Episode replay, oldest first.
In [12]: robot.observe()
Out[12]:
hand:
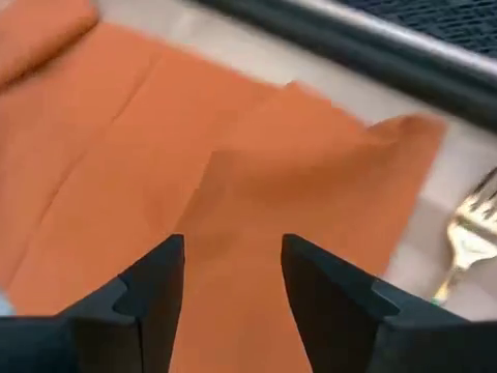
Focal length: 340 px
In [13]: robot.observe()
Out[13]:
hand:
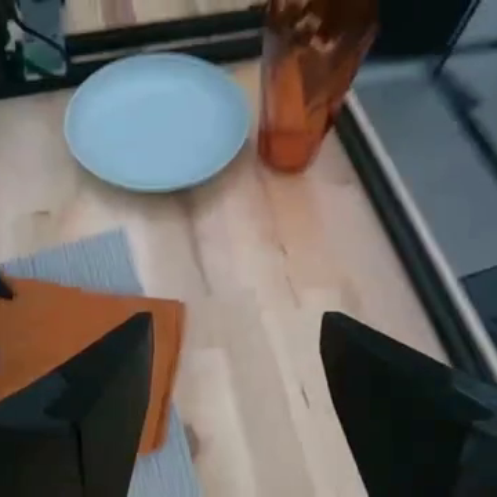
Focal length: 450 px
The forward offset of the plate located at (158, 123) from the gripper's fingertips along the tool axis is 431 millimetres.
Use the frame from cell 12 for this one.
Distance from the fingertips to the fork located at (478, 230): 152 millimetres.
